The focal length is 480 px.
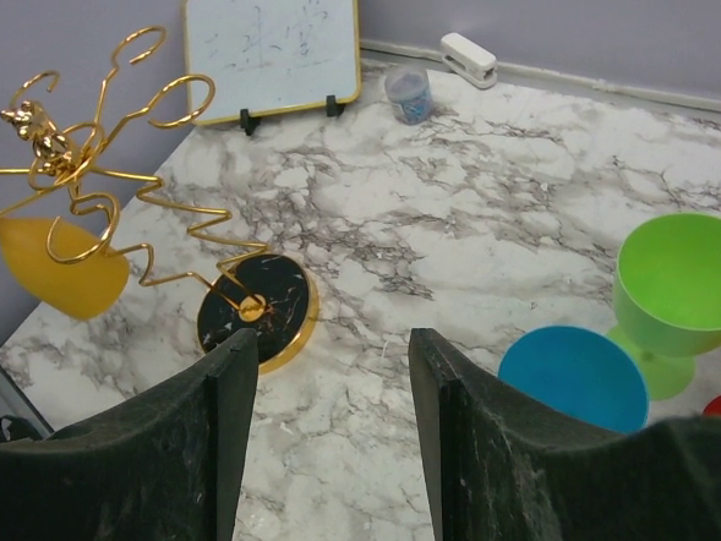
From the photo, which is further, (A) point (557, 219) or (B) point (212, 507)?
(A) point (557, 219)

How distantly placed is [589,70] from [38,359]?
84.4 cm

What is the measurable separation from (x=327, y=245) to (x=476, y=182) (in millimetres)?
198

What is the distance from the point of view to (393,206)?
60.7 centimetres

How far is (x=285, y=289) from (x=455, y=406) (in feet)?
1.60

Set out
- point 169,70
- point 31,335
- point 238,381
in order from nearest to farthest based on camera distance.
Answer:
point 238,381
point 31,335
point 169,70

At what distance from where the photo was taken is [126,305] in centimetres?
67.0

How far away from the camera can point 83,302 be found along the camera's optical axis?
459 millimetres

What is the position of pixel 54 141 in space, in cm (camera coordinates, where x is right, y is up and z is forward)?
(-21.6, 9.1, 33.5)

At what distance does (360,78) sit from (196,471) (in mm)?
689

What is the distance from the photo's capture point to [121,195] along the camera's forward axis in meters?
0.81

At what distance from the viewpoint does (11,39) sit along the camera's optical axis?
0.62 meters

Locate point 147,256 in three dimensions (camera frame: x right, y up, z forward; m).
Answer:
(-0.314, 0.021, 0.706)

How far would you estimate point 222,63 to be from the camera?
762mm

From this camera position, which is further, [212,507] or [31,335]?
[31,335]

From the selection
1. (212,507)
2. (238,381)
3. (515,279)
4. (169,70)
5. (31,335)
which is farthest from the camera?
(169,70)

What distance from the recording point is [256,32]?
74.0cm

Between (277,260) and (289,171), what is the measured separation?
166mm

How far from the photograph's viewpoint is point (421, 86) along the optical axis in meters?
0.63

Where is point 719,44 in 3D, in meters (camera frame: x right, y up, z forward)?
(0.374, 0.236, 0.503)

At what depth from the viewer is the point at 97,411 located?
59.3 centimetres

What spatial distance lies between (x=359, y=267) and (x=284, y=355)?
0.444 ft

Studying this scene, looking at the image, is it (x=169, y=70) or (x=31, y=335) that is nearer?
(x=31, y=335)
